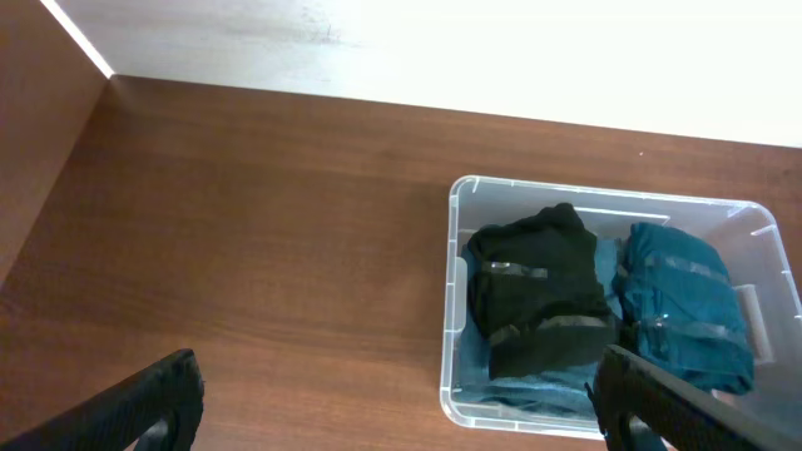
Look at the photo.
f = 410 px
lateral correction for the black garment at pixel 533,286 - Right
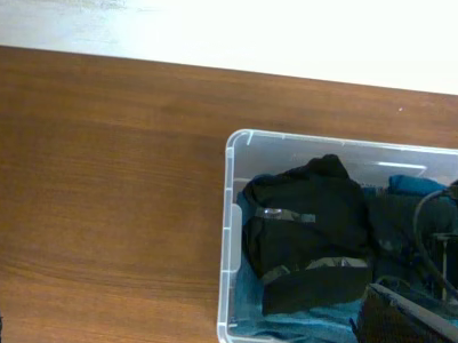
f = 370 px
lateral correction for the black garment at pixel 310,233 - Right
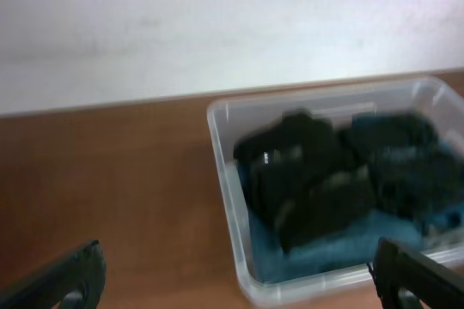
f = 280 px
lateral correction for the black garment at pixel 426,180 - Right
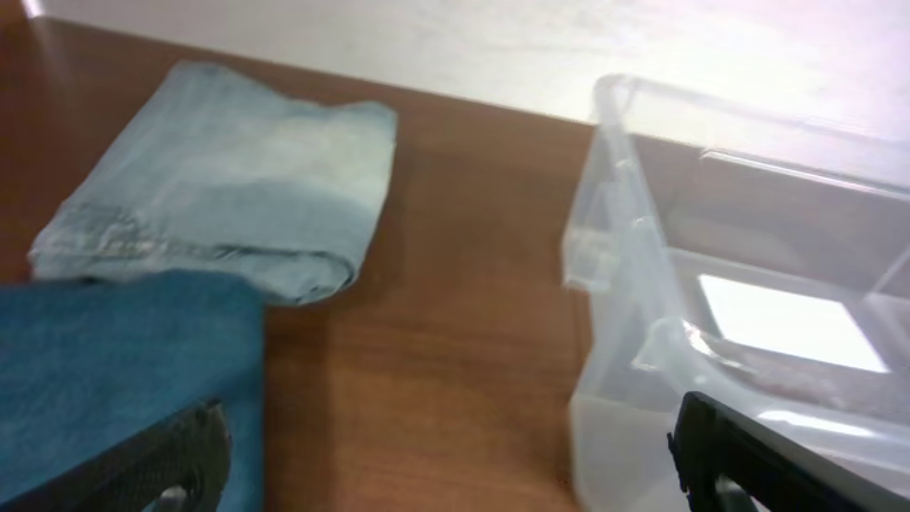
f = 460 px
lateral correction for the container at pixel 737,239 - Right
